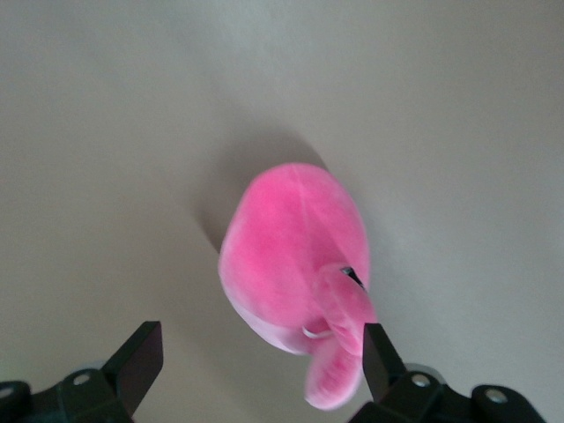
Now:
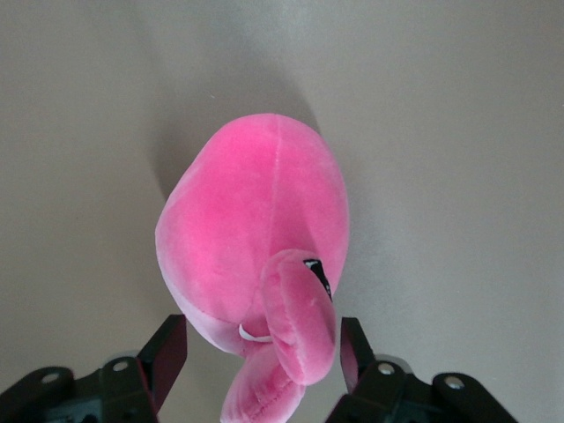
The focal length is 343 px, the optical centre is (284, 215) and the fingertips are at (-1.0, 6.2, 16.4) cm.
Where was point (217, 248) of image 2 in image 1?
[274, 275]
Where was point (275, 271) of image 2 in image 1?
[324, 281]
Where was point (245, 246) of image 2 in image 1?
[294, 268]
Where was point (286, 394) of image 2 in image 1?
[349, 367]
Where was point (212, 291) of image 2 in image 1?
[278, 306]
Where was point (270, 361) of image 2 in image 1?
[333, 347]
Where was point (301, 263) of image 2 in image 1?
[339, 271]
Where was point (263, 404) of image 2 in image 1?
[335, 378]
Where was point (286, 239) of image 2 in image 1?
[323, 257]
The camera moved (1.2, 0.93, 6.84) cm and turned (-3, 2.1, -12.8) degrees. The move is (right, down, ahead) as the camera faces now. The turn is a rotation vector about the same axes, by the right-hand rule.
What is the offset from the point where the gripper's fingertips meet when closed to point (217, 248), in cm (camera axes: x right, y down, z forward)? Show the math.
In image 1: (274, 275)
Lens distortion: small
Without the rotation = (274, 275) rotated by (3, -2.1, 12.8) degrees = (251, 252)
Disparity in x = 251 - 217 = 34 px
Pixels from centre = 251 - 284 = -33 px
Depth = (focal length * move right - pixels from centre * move ahead) / disparity = (343 * 1.2 - (-33) * 6.84) / 34 = (411.6 - (-225.72)) / 34 = 637.32 / 34 = 18.7 cm
Right of the camera = (x - centre x) * depth / focal length = (217 - 284) * 18.7 / 343 = -3.7 cm
Down from the camera = (y - centre y) * depth / focal length = (248 - 215) * 18.7 / 343 = 1.8 cm
Offset = (right, down, depth) - fingertips = (-3.7, 1.8, 18.7) - (-1.0, 6.2, 16.4) = (-2.7, -4.4, 2.3) cm
Between the fingers? no
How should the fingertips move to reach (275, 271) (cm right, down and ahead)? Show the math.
In image 1: (324, 281)
Lens distortion: small
Without the rotation = (324, 281) rotated by (3, -2.1, 12.8) degrees = (298, 268)
Disparity in x = 298 - 275 = 23 px
Pixels from centre = 298 - 284 = 14 px
Depth = (focal length * move right - pixels from centre * move ahead) / disparity = (343 * 1.2 - 14 * 6.84) / 23 = (411.6 - 95.76) / 23 = 315.84 / 23 = 13.7 cm
Right of the camera = (x - centre x) * depth / focal length = (275 - 284) * 13.7 / 343 = -0.4 cm
Down from the camera = (y - centre y) * depth / focal length = (271 - 215) * 13.7 / 343 = 2.2 cm
Offset = (right, down, depth) - fingertips = (-0.4, 2.2, 13.7) - (-1.0, 6.2, 16.4) = (0.6, -4.0, -2.7) cm
Between the fingers? no
